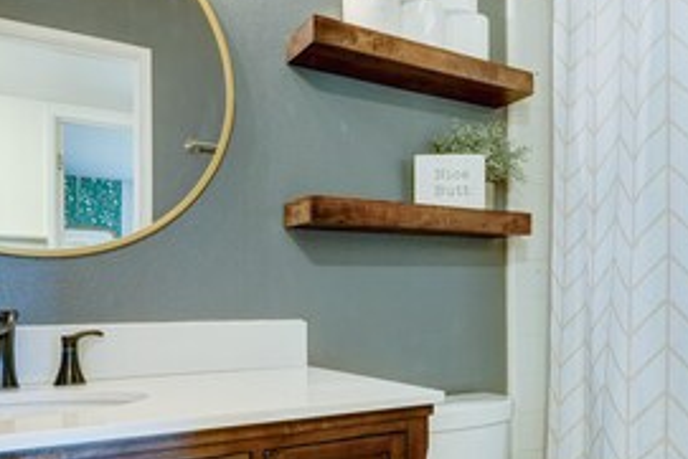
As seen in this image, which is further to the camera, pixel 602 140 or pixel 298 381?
pixel 602 140

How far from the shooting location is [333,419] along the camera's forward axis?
970mm

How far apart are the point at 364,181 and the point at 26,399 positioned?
904 mm

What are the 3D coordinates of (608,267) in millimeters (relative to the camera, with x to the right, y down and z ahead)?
(717, 106, 1559)

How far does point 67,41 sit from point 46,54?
49mm

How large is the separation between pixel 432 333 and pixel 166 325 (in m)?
0.72

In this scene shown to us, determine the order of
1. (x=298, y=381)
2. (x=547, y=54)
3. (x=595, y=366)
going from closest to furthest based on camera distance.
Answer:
1. (x=298, y=381)
2. (x=595, y=366)
3. (x=547, y=54)

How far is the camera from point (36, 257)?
4.39ft

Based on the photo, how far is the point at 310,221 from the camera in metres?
1.49

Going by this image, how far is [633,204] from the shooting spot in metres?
1.50

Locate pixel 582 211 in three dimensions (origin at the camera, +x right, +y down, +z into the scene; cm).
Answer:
(69, -4, 168)

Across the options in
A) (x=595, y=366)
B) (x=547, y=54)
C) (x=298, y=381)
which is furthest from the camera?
(x=547, y=54)

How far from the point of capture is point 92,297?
1369mm

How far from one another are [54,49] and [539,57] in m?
1.31

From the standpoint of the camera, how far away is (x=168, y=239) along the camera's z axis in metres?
1.45

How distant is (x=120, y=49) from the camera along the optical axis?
1467 millimetres

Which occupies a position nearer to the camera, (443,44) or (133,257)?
(133,257)

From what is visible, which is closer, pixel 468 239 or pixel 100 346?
pixel 100 346

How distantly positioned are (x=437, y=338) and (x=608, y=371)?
1.57 feet

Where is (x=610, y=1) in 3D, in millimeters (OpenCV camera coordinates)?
(743, -614, 1670)

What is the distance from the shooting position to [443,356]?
68.0 inches

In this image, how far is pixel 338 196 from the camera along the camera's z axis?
5.12ft

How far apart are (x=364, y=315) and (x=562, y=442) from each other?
2.25ft
